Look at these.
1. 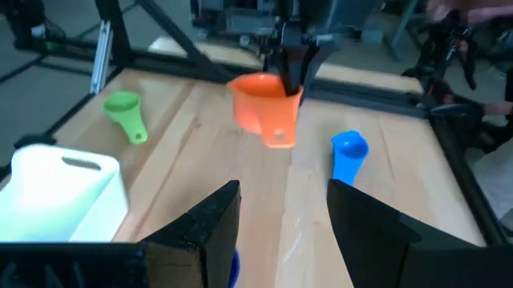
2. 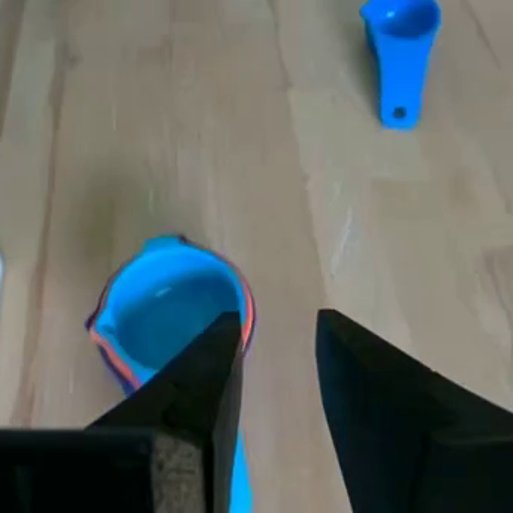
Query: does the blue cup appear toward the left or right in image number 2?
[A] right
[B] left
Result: B
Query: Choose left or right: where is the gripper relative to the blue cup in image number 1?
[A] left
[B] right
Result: A
